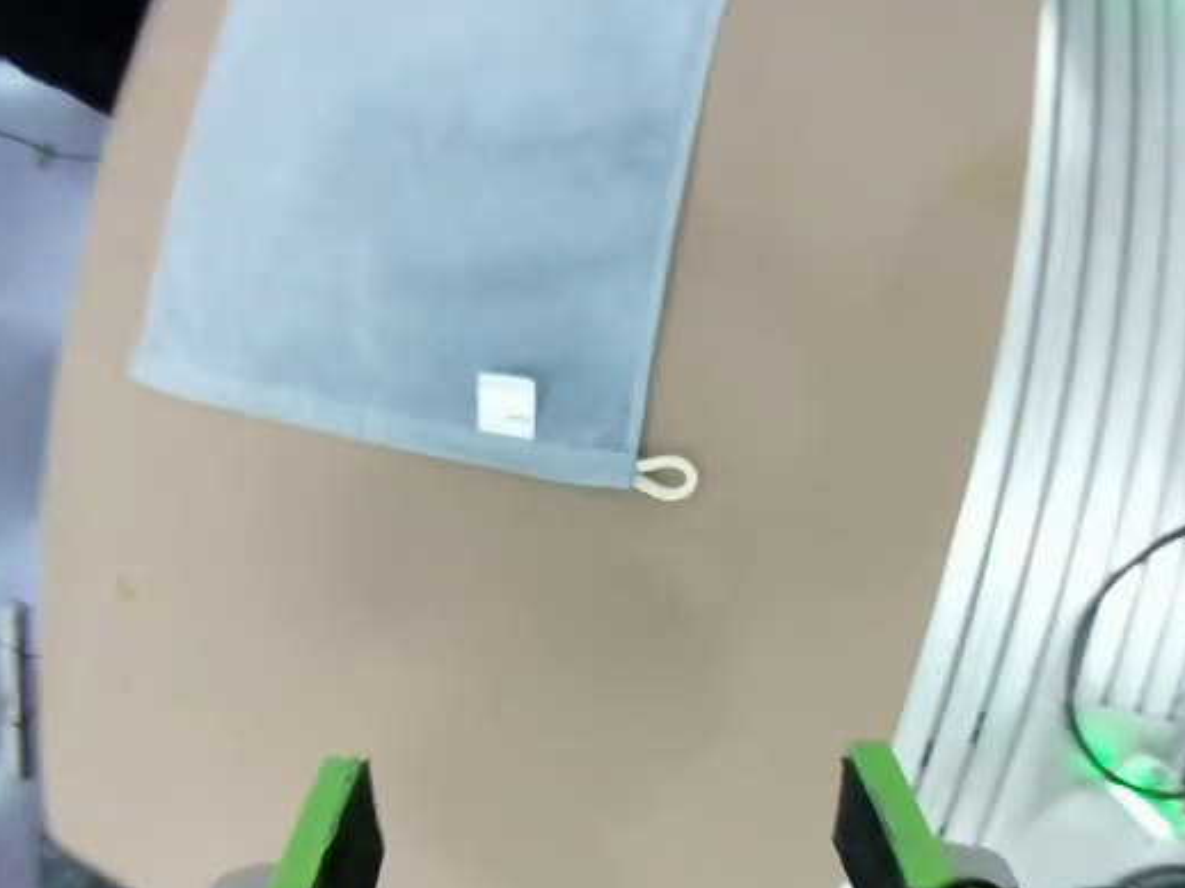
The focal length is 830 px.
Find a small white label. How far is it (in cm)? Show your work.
Location: (506, 397)
Opposite edges: (507, 376), (507, 435)
Size in the image = 435 - 376 = 59 px
Real size ≈ 3.1 cm
Distance from the camera = focal length * real size / size in the image = 830 * 3.1 / 59 = 43.6 cm
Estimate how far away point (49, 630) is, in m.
0.538
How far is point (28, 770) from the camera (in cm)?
179.3
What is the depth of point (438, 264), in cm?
43.1
